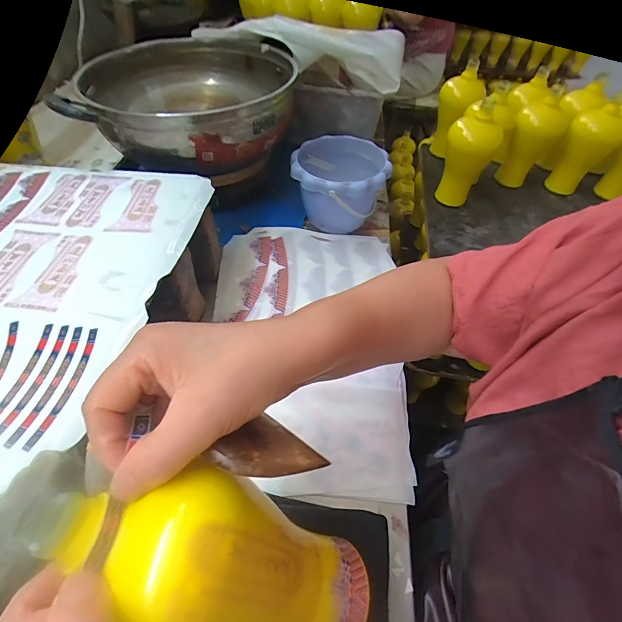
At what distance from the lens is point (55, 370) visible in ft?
1.00

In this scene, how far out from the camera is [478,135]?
724mm

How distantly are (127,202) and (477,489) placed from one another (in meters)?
0.48

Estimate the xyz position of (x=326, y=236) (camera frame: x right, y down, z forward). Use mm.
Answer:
(26, -128, 613)

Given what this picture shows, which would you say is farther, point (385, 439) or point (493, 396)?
point (385, 439)

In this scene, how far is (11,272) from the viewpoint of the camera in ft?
1.24

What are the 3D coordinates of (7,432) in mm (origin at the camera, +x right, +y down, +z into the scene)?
(-233, 93, 272)

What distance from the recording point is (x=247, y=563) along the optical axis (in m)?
0.17

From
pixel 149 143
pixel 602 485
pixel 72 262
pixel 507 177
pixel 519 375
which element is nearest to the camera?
pixel 602 485

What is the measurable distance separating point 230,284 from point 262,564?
411mm

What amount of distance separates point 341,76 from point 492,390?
0.69 metres

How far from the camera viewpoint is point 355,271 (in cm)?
57.9

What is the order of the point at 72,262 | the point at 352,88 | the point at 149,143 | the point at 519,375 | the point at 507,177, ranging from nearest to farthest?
the point at 519,375
the point at 72,262
the point at 149,143
the point at 352,88
the point at 507,177

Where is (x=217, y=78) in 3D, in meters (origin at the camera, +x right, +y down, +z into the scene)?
(-0.169, -0.419, 0.640)

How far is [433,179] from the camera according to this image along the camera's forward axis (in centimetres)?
103.0

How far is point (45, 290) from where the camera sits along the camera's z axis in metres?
0.36

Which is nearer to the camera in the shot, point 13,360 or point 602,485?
point 602,485

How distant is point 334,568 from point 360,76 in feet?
2.51

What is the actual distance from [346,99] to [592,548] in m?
0.77

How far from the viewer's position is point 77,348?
0.32m

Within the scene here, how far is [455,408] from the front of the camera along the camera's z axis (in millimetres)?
1012

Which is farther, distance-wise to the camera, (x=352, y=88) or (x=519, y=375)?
(x=352, y=88)

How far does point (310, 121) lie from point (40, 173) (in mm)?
549
